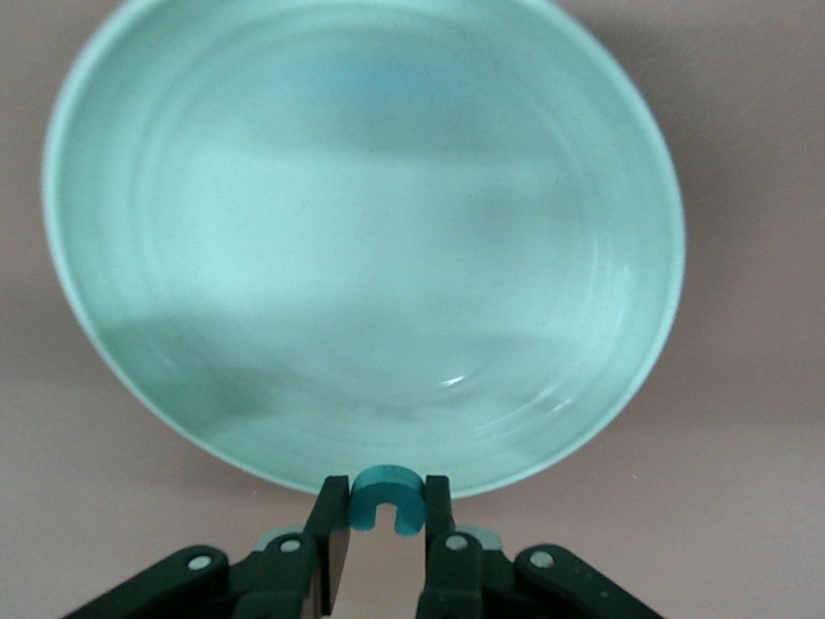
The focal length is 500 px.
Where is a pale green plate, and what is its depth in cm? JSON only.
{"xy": [156, 155], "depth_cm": 15.6}
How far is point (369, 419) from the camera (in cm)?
21.5
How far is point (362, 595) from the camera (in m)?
0.310
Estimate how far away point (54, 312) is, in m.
0.203
